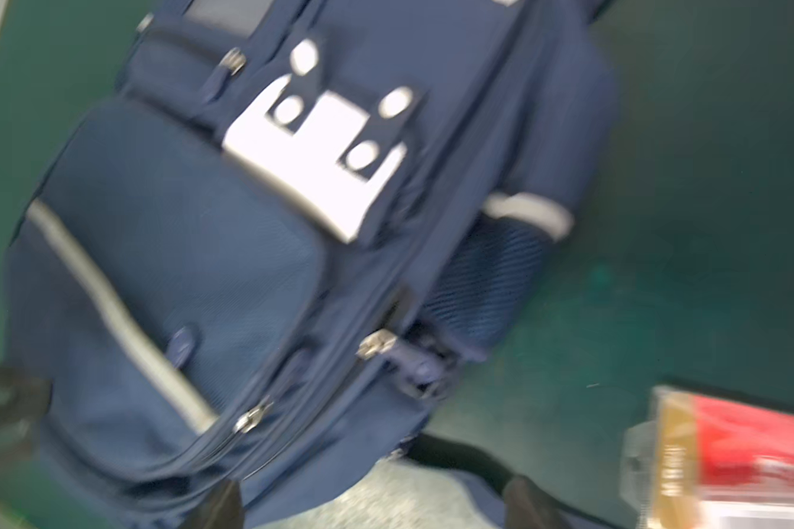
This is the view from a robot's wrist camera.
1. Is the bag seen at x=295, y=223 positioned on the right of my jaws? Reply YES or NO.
NO
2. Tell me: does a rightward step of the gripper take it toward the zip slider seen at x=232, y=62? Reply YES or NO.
NO
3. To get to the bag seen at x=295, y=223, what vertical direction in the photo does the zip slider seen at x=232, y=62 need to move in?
Down
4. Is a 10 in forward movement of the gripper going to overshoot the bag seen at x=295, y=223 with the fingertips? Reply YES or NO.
YES
